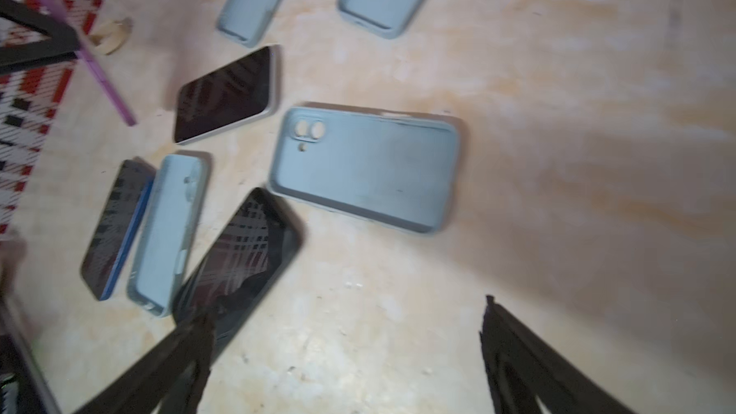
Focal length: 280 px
> Pick whichever of the grey-blue case at (376, 171) and the dark phone at (253, 251) is closer to the fingertips.
the grey-blue case
